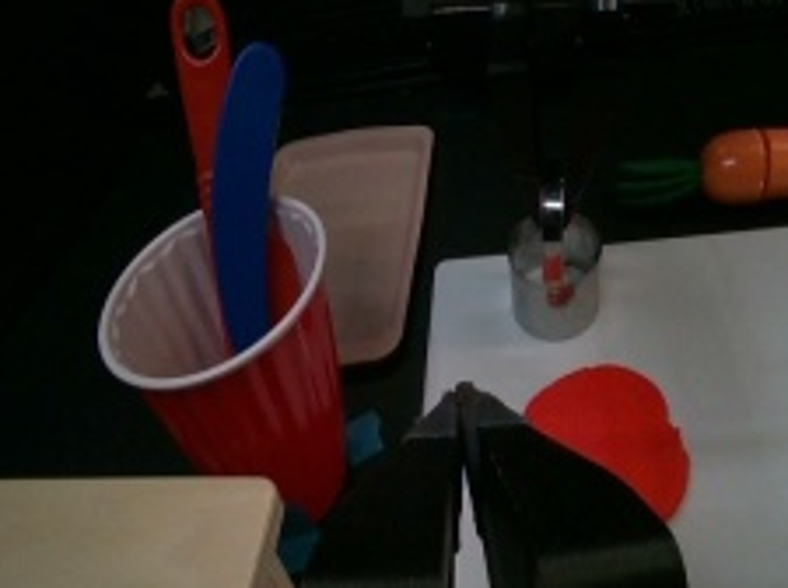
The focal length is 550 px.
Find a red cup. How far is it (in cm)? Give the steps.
Pixel: (271, 411)
Endpoints: (121, 379), (333, 354)
Apparent size = √((333 - 121)² + (379 - 354)²) = 213 px
Actual size ≈ 8.4 cm
Depth = focal length × actual size / apparent size = 550 × 8.4 / 213 = 21.7 cm
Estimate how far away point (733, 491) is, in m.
0.265
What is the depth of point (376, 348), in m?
0.349
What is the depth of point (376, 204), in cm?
45.5
